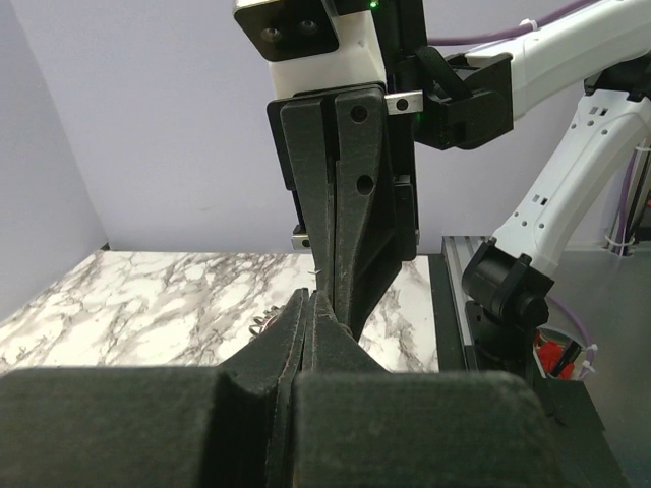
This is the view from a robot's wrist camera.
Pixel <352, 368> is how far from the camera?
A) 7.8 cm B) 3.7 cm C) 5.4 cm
A

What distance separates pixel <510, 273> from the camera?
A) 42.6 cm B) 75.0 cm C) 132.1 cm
A

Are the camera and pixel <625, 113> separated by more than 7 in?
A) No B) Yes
B

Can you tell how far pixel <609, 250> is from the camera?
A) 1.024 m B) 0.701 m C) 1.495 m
B

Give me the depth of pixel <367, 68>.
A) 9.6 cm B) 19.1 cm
B

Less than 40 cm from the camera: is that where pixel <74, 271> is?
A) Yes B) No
B

